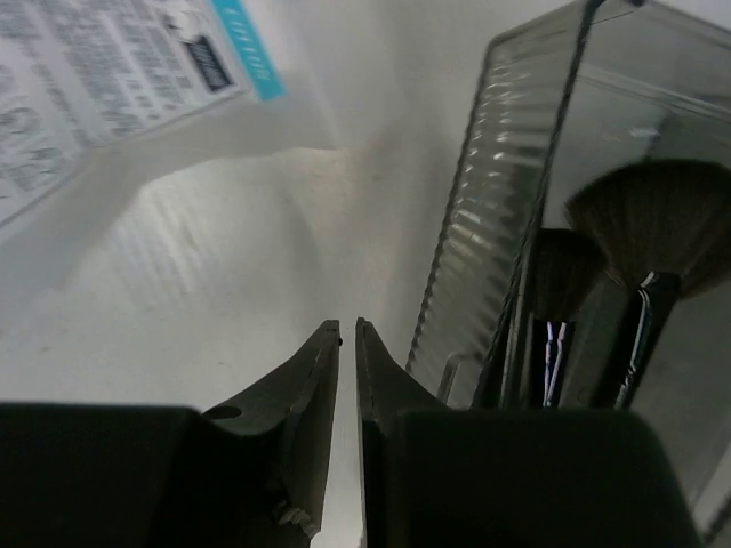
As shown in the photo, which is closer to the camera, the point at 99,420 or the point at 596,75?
the point at 99,420

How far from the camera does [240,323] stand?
20.2cm

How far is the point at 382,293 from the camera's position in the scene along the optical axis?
0.700ft

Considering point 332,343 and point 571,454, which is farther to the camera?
point 332,343

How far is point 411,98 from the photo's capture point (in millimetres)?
184

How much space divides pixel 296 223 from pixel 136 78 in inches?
3.04

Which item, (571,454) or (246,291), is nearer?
(571,454)

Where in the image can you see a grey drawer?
[491,216]

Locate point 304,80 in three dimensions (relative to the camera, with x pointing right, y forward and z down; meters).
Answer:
(-0.024, 0.172, -0.077)

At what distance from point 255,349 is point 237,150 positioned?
9.0 cm

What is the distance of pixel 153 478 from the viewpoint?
0.03 meters

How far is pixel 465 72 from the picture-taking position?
0.18 metres

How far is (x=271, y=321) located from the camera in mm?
205

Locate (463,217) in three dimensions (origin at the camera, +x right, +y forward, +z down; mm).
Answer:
(43, 200, -28)

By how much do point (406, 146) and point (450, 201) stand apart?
0.111 feet

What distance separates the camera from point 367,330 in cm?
13.1

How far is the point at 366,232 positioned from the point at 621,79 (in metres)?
0.14

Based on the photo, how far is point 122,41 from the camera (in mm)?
141
